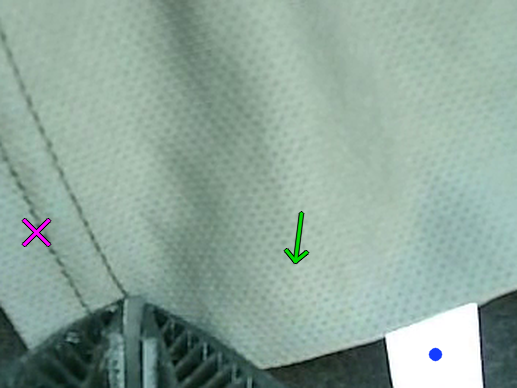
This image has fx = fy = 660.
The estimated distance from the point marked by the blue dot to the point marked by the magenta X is 3.7 inches.
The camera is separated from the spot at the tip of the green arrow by 5.7 inches.
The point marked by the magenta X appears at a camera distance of 5.3 inches.
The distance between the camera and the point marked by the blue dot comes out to 6.2 inches.
